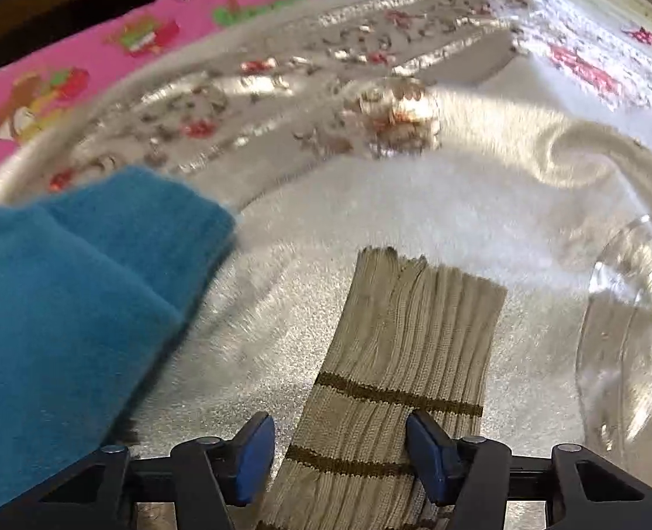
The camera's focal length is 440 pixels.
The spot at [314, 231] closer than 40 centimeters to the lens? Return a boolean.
True
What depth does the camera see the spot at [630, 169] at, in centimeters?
About 25.0 centimeters from the camera.
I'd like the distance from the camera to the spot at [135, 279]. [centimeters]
Around 16.4 centimeters.
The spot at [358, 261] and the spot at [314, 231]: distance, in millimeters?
Best guess: 28 millimeters.
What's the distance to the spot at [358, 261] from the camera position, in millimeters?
The camera is 201 millimeters from the spot at [358, 261].
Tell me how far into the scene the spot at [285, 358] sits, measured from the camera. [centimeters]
I'd say 17.5 centimeters.
